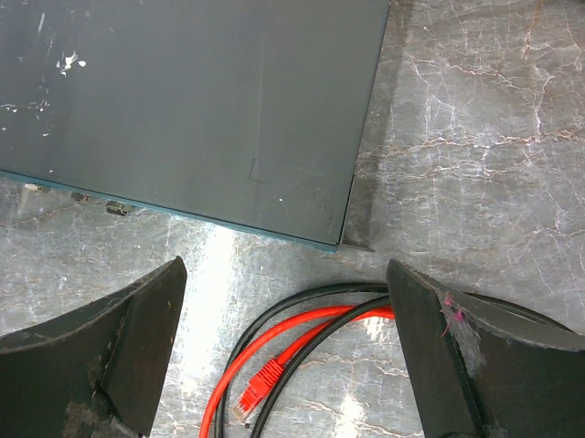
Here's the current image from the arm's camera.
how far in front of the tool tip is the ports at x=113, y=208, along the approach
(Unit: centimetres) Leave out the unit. 8.2
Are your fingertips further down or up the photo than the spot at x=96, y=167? down
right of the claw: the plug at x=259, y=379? no
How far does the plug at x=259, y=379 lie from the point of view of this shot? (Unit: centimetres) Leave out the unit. 23.0
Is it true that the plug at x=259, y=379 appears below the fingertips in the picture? yes
